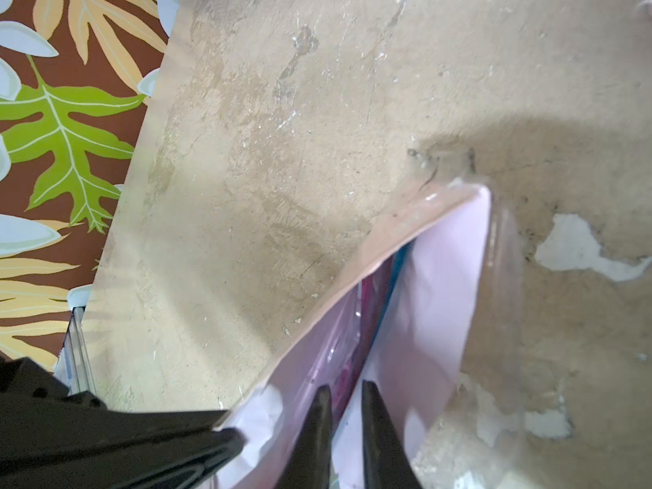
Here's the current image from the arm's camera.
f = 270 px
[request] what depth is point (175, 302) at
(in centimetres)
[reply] Around 29.2 centimetres
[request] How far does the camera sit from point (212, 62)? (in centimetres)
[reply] Around 32.4 centimetres
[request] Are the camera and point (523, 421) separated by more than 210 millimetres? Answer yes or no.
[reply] No
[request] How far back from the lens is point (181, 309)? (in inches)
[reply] Around 11.1 inches
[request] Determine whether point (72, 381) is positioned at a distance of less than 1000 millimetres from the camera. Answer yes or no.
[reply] Yes
